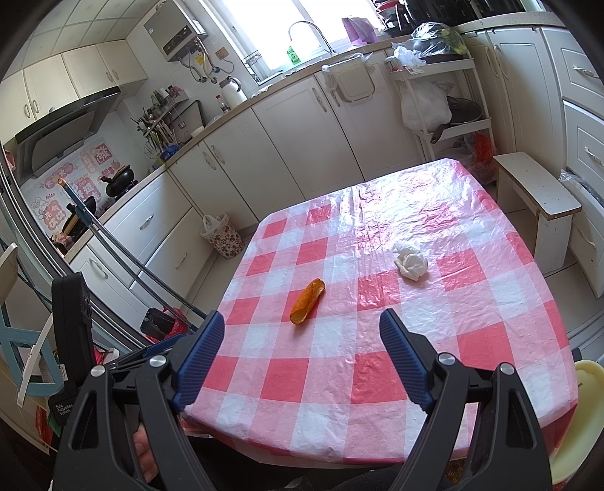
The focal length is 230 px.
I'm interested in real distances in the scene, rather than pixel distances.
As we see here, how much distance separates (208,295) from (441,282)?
52.49 inches

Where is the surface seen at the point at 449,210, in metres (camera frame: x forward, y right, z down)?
(0.306, 0.230, -0.066)

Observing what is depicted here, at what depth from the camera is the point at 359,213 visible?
0.417 meters

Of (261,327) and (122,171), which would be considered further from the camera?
(122,171)

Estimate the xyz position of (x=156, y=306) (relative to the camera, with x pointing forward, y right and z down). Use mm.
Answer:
(1079, -800, 295)

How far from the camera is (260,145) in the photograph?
3.833ft

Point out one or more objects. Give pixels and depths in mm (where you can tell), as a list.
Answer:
- orange peel (307,301): 302 mm
- crumpled white tissue (410,261): 261 mm
- low stool (536,204)
- white liner (216,224): 1391 mm
- red-and-white checked cloth (491,340): 154 mm

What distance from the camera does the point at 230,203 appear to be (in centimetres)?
145.4

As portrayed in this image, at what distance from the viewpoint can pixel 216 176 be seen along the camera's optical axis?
1.327 metres

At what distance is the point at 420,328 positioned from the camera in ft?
0.693

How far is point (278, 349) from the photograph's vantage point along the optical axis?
0.919ft

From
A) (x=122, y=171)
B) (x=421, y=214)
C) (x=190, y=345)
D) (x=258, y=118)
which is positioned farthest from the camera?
(x=122, y=171)

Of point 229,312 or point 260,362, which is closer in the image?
point 260,362

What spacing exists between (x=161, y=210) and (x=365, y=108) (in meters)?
1.300

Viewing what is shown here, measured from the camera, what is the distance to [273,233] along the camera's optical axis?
1.712 feet

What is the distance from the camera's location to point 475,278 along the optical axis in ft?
0.691

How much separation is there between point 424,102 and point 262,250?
80.6 centimetres

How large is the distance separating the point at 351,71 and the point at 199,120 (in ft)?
4.123
